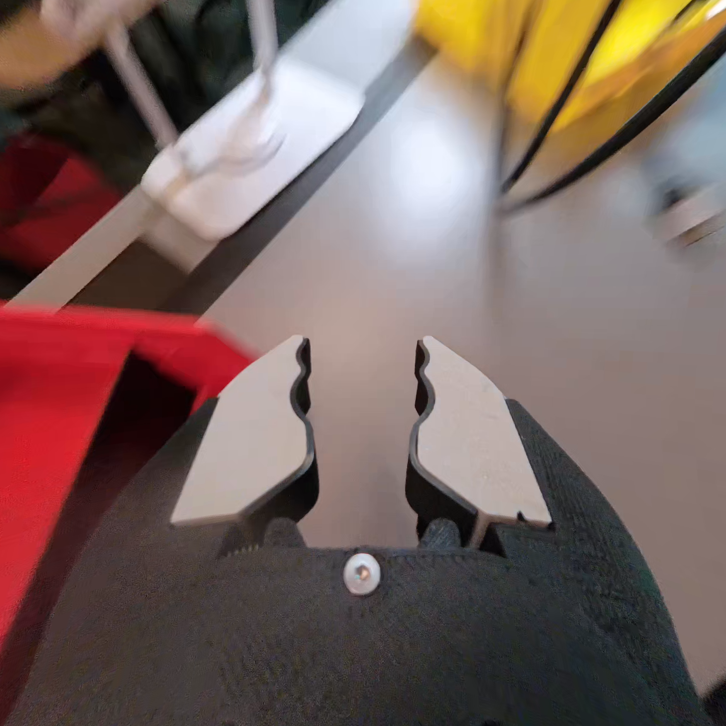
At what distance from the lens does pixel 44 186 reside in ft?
4.36

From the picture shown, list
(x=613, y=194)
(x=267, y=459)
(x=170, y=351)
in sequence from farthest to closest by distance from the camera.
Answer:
1. (x=613, y=194)
2. (x=170, y=351)
3. (x=267, y=459)

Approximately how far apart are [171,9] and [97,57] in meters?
1.03

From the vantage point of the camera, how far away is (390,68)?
0.36 m

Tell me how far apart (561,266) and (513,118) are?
17.7 centimetres

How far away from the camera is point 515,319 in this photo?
24.9 centimetres

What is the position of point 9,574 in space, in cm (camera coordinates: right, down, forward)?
(-26.2, 15.7, 23.4)

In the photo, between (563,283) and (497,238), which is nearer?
(563,283)

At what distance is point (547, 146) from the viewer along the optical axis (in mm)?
297

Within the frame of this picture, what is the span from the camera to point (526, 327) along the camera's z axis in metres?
0.24

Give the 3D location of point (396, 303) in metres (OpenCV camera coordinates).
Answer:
(0.029, -0.051, 0.268)

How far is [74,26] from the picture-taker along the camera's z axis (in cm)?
18.1

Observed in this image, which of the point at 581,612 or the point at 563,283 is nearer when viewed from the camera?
the point at 581,612

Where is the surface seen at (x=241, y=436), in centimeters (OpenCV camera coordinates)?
(-3.1, 1.9, 7.9)

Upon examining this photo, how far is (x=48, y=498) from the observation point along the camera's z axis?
0.818 feet

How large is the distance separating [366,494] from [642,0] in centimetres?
57.6

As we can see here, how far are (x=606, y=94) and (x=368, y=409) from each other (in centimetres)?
35.5

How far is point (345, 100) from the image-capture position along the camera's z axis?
354mm

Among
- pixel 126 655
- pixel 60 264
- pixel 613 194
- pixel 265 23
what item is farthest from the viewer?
pixel 60 264

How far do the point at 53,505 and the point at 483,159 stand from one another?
1.578 ft

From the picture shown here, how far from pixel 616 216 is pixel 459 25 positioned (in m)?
0.27

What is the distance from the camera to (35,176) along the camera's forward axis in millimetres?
1294

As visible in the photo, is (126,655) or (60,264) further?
(60,264)
